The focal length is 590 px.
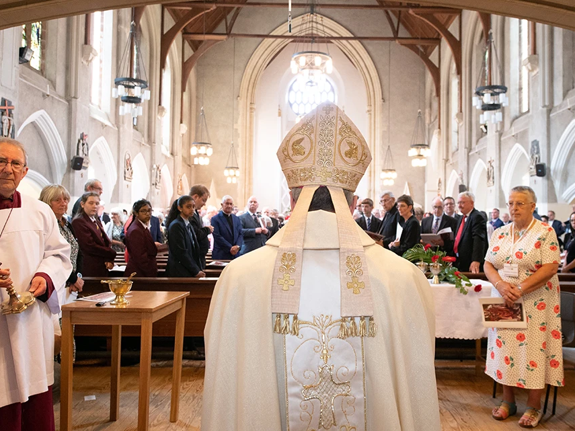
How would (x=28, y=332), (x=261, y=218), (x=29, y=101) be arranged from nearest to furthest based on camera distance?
(x=28, y=332) → (x=29, y=101) → (x=261, y=218)

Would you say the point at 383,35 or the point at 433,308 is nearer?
the point at 433,308

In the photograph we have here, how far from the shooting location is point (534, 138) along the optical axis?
12424mm

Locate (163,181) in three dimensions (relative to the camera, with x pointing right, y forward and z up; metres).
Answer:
(-3.92, 19.02, 1.09)

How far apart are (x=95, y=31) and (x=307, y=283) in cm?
1299

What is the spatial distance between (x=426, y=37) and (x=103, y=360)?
17519 millimetres

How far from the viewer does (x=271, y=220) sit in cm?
1307

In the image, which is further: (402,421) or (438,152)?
(438,152)

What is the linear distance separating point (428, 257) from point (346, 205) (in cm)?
283

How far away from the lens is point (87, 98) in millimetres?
12463

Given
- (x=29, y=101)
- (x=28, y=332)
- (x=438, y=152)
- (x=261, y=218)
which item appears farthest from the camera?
(x=438, y=152)

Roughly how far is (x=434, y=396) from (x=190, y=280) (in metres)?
3.59

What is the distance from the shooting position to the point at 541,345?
137 inches

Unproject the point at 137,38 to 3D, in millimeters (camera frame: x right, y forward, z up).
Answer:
(-3537, 14197, 4185)

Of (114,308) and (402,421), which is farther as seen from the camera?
(114,308)

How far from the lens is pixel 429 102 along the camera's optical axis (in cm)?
2134

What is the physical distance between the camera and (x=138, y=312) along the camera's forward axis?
309cm

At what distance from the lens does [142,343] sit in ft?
10.1

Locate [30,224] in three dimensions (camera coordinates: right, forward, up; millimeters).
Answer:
(-1200, 2840, -44)

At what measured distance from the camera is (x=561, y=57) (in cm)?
1148

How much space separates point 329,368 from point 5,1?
416 cm

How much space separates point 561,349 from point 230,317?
8.34 ft

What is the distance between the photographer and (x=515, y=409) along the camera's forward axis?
3.74 metres
